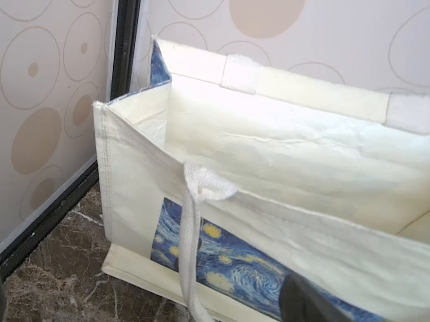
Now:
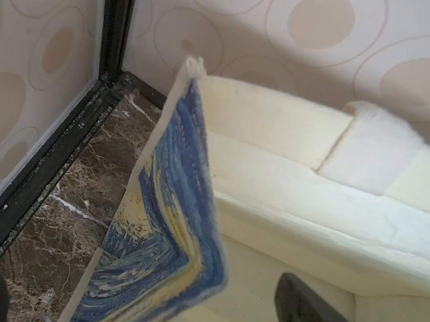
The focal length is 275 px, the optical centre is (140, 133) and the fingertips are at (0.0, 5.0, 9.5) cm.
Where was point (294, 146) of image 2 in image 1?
[206, 71]
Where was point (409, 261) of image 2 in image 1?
[302, 149]
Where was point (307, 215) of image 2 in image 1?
[233, 125]
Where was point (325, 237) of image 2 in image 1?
[253, 147]
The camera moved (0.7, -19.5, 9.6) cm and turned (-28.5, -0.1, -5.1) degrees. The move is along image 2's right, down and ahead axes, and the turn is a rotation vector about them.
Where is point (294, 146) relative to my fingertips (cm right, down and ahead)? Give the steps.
Match in image 1: (206, 71)
Lens distortion: small
With the camera's turn undone = (206, 71) rotated by (28.5, 0.1, 5.1) degrees = (240, -98)
Disparity in y = -98 - 146 = -244 px
Pixels from centre = -98 - 133 = -231 px
Depth = (focal length × move down - pixels from centre × move ahead) / disparity = (275 × (-19.5) - (-231) × 9.6) / (-244) = (-5362.5 - (-2217.6)) / (-244) = -3144.9 / (-244) = 12.9 cm
Right of the camera = (x - centre x) × depth / focal length = (294 - 140) × 12.9 / 275 = 7.2 cm
Down from the camera = (y - centre y) × depth / focal length = (146 - 133) × 12.9 / 275 = 0.6 cm
Offset = (right, down, depth) - fingertips = (7.2, 0.6, 12.9) - (0.0, 5.0, 9.5) = (7.2, -4.4, 3.4) cm
Between the fingers? no
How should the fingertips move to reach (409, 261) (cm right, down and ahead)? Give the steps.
Match in image 1: (302, 149)
Lens distortion: small
With the camera's turn undone = (302, 149) rotated by (28.5, 0.1, 5.1) degrees = (321, 21)
Disparity in y = 21 - 261 = -240 px
Pixels from centre = 21 - 133 = -112 px
Depth = (focal length × move down - pixels from centre × move ahead) / disparity = (275 × (-19.5) - (-112) × 9.6) / (-240) = (-5362.5 - (-1075.2)) / (-240) = -4287.3 / (-240) = 17.9 cm
Right of the camera ≈ 17.7 cm
Down from the camera ≈ 7.8 cm
Offset = (right, down, depth) - fingertips = (17.7, 7.8, 17.9) - (0.0, 5.0, 9.5) = (17.7, 2.8, 8.4) cm
Between the fingers? no
